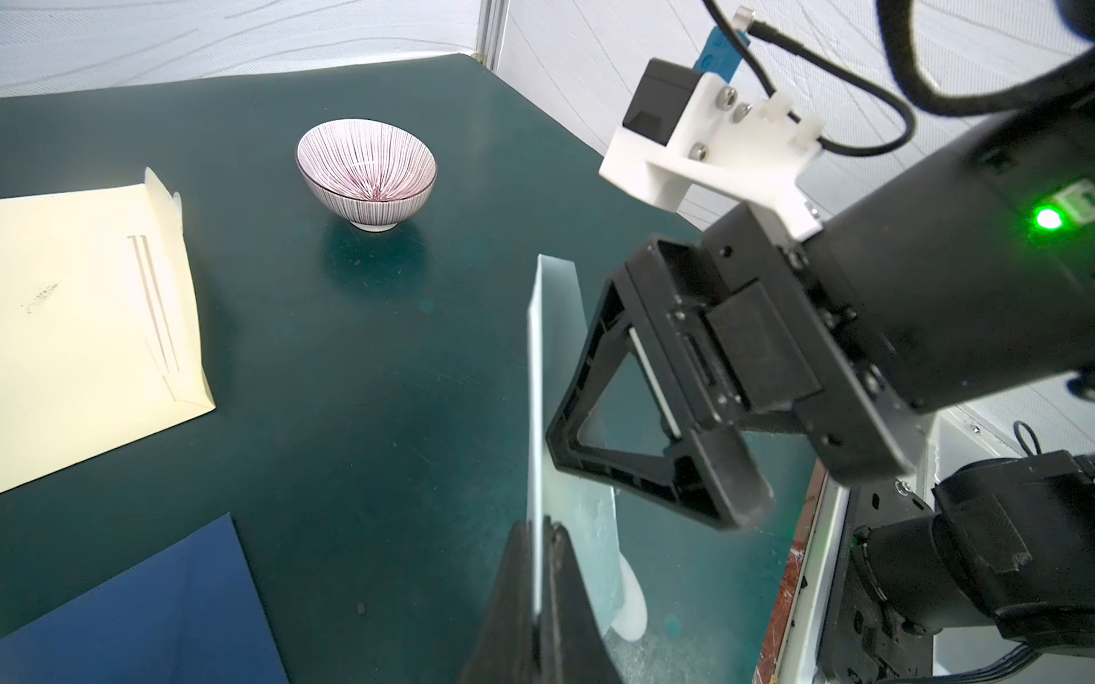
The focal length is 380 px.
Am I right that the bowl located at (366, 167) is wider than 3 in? yes
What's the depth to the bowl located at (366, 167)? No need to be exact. 37 cm
